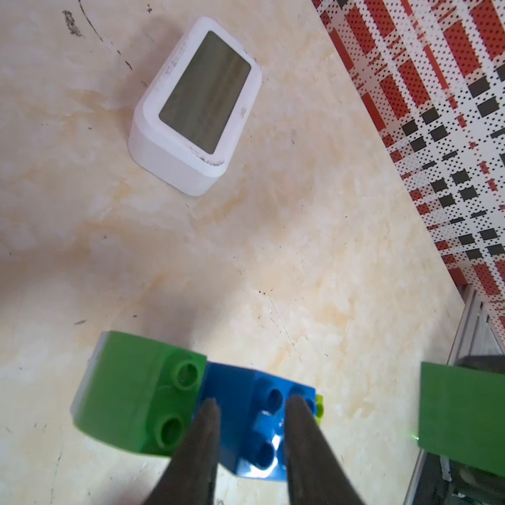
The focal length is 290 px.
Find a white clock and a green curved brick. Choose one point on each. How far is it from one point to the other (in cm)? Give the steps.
White clock: at (194, 107), depth ≈ 22.3 cm
Green curved brick: at (137, 395), depth ≈ 9.2 cm
Offset across the image ≈ 14.9 cm
Depth offset = 22.3 − 9.2 = 13.1 cm
Total distance = √(offset across the image² + depth offset²) = √(14.9² + 13.1²) = 19.8 cm
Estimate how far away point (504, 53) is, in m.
0.38
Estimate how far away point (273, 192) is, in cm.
31.4
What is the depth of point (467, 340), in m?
0.49
